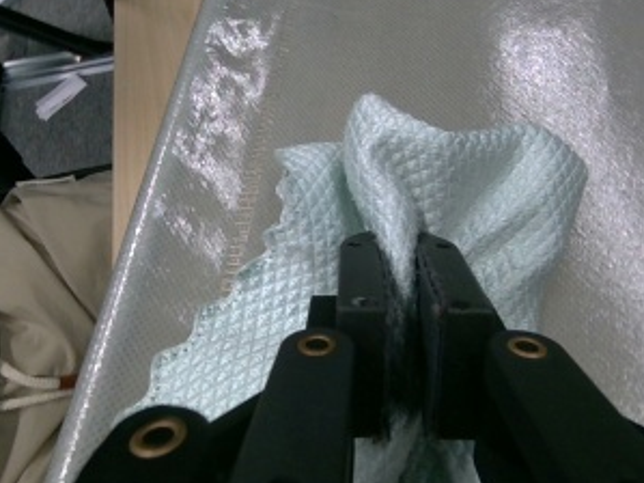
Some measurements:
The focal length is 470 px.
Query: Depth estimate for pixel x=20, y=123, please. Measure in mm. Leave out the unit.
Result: 1230
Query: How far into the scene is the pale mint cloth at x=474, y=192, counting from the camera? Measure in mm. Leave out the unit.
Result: 158
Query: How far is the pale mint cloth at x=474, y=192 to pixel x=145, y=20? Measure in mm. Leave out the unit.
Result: 391
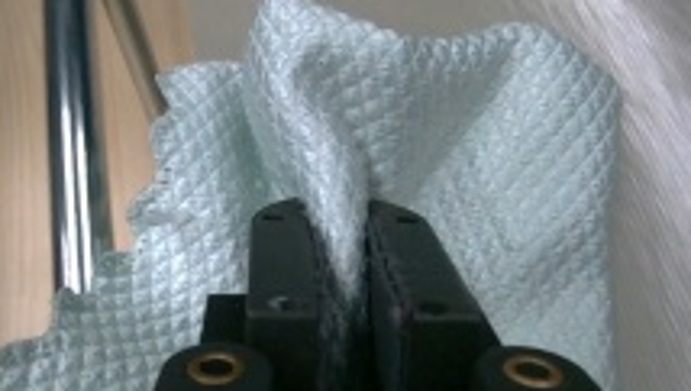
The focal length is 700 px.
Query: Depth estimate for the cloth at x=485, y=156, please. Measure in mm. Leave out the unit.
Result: 158
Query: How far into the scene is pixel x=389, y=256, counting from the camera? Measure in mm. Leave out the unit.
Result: 91
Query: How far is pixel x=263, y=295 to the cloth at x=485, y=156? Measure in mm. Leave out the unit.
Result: 90
